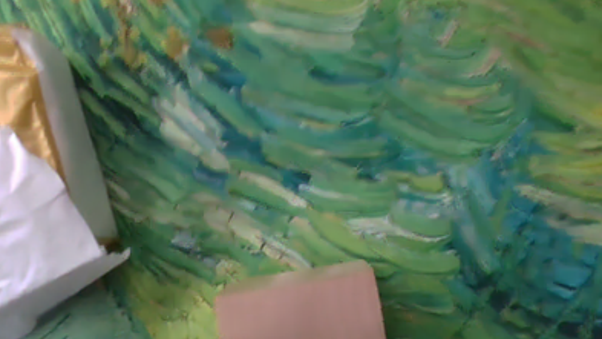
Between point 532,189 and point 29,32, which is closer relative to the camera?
point 29,32

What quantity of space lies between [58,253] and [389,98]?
0.159 metres

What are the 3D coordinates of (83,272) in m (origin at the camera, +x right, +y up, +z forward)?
(-0.088, -0.041, 0.283)

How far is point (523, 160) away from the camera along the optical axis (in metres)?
0.320

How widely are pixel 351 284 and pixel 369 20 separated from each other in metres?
0.137

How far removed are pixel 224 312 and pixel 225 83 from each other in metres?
0.120

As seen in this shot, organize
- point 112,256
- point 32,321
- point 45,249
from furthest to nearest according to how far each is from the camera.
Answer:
point 32,321, point 112,256, point 45,249

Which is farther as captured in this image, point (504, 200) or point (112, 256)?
point (504, 200)

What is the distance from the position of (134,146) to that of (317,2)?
4.31 inches

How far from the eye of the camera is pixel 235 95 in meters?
0.324

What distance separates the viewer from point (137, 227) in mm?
321

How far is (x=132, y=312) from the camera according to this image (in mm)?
320

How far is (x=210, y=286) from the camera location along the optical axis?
0.319 metres

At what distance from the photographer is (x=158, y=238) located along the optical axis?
0.321 meters

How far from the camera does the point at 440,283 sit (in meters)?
0.318

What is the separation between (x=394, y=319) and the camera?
0.317 meters

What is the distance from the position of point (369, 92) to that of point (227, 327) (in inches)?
5.30

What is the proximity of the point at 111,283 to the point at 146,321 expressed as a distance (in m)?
0.024

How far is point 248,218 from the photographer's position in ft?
1.053

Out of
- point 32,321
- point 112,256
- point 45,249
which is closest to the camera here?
point 45,249

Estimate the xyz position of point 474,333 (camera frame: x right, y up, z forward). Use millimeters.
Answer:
(79, -75, 316)

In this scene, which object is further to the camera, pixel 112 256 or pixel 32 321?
pixel 32 321

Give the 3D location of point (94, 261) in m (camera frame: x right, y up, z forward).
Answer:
(-0.081, -0.036, 0.273)
